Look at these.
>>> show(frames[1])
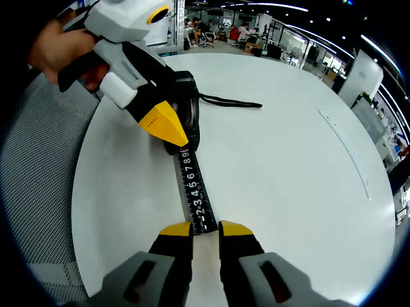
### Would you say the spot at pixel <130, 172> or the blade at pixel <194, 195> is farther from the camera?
spot at pixel <130, 172>

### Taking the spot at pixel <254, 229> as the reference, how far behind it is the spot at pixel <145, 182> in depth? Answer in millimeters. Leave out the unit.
21

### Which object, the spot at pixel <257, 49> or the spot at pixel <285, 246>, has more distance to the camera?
spot at pixel <257, 49>

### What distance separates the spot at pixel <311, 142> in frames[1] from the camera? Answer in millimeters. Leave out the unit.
198

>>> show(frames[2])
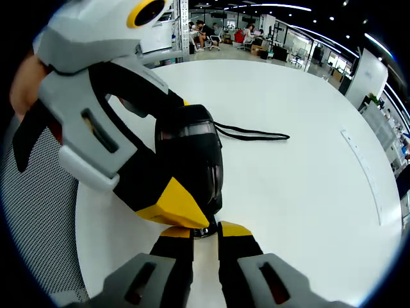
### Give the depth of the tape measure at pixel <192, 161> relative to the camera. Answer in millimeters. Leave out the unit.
78

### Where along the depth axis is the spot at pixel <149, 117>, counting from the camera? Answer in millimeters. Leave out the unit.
213

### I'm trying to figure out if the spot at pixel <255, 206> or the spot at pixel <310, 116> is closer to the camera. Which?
spot at pixel <255, 206>

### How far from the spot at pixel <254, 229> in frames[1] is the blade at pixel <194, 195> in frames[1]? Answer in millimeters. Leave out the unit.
74

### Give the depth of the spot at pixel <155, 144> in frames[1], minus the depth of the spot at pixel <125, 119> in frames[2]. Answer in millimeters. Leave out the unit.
-40

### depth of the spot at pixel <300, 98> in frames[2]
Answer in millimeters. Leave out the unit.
277

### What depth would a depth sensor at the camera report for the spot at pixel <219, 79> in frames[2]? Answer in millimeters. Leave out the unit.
298

